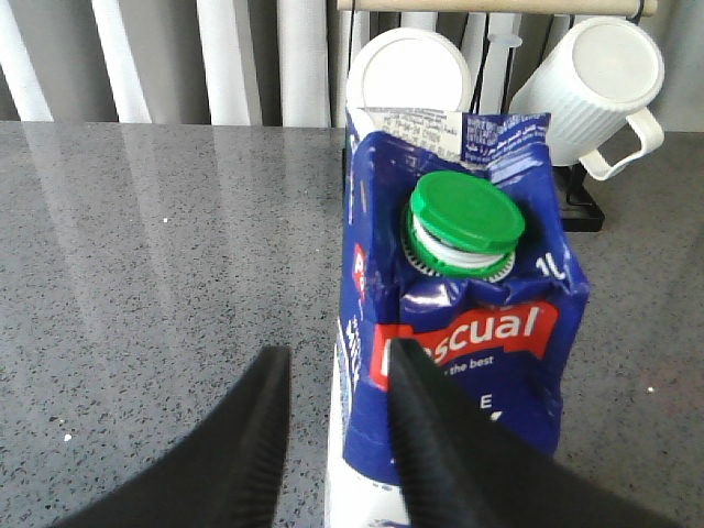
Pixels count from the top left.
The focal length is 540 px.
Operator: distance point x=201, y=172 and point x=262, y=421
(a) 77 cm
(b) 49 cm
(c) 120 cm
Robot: b
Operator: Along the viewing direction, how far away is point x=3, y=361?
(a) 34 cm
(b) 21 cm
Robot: a
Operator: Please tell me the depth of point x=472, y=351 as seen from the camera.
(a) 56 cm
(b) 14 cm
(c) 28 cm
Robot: b
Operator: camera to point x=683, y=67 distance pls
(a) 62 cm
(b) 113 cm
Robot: a
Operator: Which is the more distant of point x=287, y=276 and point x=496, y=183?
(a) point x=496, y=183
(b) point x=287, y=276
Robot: b
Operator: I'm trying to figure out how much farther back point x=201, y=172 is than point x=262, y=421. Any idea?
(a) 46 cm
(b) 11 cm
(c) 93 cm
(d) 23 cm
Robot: a
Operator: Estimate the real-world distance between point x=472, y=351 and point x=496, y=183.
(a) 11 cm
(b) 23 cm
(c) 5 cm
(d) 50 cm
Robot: c
